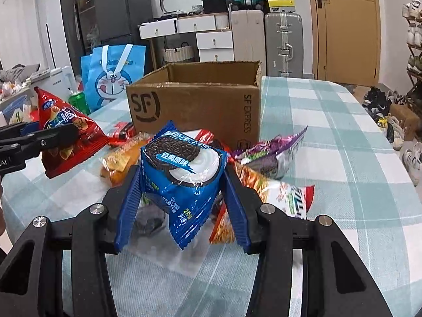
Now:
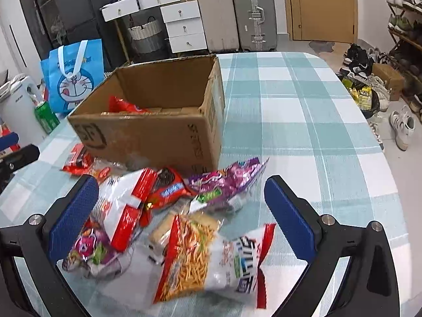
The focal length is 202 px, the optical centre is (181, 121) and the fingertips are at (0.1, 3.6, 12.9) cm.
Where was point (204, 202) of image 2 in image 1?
[254, 159]
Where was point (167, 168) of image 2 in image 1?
[217, 140]
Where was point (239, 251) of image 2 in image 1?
[292, 191]
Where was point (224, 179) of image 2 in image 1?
[269, 146]
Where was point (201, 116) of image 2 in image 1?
[257, 88]
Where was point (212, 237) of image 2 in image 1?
[268, 178]
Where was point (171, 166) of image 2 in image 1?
[220, 139]
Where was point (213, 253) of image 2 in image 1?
[271, 189]
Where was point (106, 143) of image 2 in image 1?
[159, 114]
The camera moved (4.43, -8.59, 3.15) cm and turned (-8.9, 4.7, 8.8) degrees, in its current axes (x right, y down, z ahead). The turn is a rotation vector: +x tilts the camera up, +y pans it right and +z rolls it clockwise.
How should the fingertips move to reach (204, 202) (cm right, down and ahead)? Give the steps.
Same point in image 1: (254, 159)
Lens distortion: small
With the camera's turn undone = (254, 159) rotated by (8.9, -4.7, -8.8) degrees = (237, 117)
Parallax in y = 117 − 202 = -85 px
Pixels from centre = 117 − 121 = -4 px
Depth = (focal length × move down − pixels from centre × move ahead) / parallax = (202 × (-8.59) − (-4) × 3.15) / (-85) = (-1735.18 − (-12.6)) / (-85) = -1722.58 / (-85) = 20.3 cm
Right of the camera ≈ 2.5 cm
Down from the camera ≈ 8.8 cm
Offset = (right, down, depth) − fingertips = (2.5, 8.8, 20.3) − (0.1, 3.6, 12.9) = (2.4, 5.2, 7.4) cm
Between the fingers? no
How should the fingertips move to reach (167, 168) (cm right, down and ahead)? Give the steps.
Same point in image 1: (217, 140)
Lens distortion: small
With the camera's turn undone = (217, 140) rotated by (8.9, -4.7, -8.8) degrees = (200, 104)
Parallax in y = 104 − 168 = -64 px
Pixels from centre = 104 − 121 = -17 px
Depth = (focal length × move down − pixels from centre × move ahead) / parallax = (202 × (-8.59) − (-17) × 3.15) / (-64) = (-1735.18 − (-53.55)) / (-64) = -1681.63 / (-64) = 26.3 cm
Right of the camera ≈ -1.8 cm
Down from the camera ≈ 6.3 cm
Offset = (right, down, depth) − fingertips = (-1.8, 6.3, 26.3) − (0.1, 3.6, 12.9) = (-1.9, 2.7, 13.4) cm
Between the fingers? no
